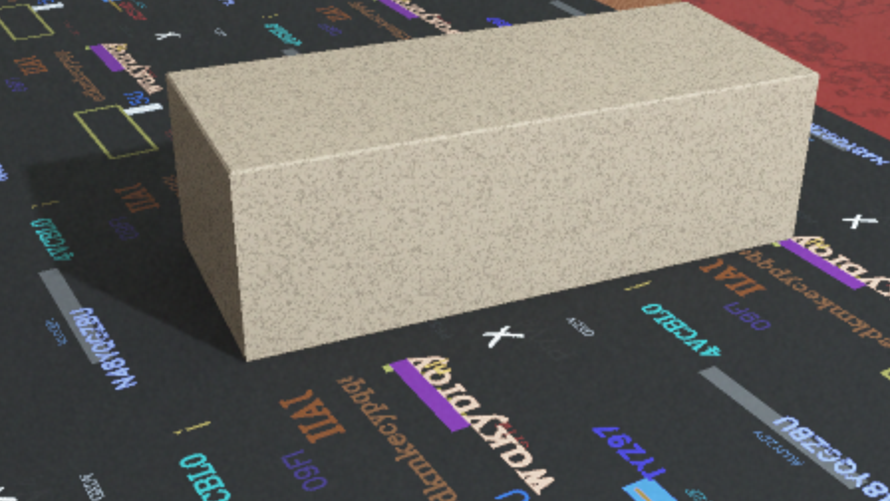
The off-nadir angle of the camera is 61°.
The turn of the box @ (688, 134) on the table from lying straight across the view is 23°.
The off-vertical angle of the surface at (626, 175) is 0°.
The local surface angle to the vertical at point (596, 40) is 90°.
